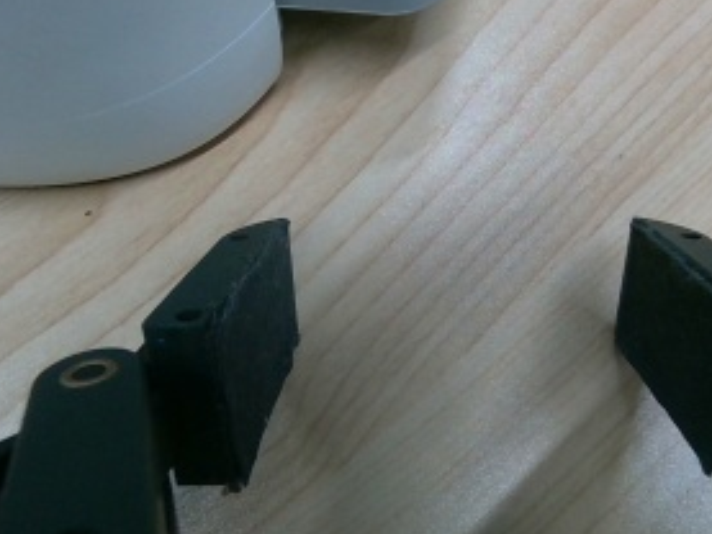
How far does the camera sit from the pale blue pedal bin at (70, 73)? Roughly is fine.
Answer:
About 0.10 m.
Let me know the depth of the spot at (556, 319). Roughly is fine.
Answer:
About 0.10 m.
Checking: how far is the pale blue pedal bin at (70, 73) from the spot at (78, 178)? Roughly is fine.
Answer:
About 0.03 m.
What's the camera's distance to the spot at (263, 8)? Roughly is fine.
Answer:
About 0.11 m.
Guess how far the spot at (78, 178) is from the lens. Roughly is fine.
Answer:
About 0.12 m.
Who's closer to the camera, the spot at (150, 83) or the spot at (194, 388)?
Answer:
The spot at (194, 388).
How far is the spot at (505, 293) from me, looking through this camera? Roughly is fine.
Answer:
About 0.11 m.
